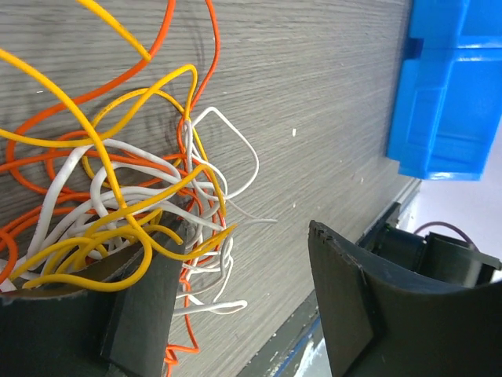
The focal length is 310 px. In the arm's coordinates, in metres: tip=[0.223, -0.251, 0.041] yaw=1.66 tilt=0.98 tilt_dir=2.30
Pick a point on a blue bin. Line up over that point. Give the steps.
Blue bin: pixel (447, 23)
Where the gripper would land: (206, 213)
Error right in the picture ≈ 0.311 m
Error up in the picture ≈ 0.124 m
Picture right, in the arm's axes = (cos(yaw), sin(yaw)) = (cos(1.66), sin(1.66)) = (-0.089, 0.996)
Picture up, in the arm's axes = (-sin(yaw), cos(yaw)) = (-0.996, -0.089)
Move = error right × picture right + error up × picture up = 0.311 × (-0.089, 0.996) + 0.124 × (-0.996, -0.089) = (-0.151, 0.299) m
Target = tip + move = (0.223, -0.251) + (-0.151, 0.299) = (0.072, 0.048) m
Length of the move = √((-0.151)² + 0.299²) = 0.335 m
Lined up already (within 0.02 m)? 0.335 ≥ 0.02, so no
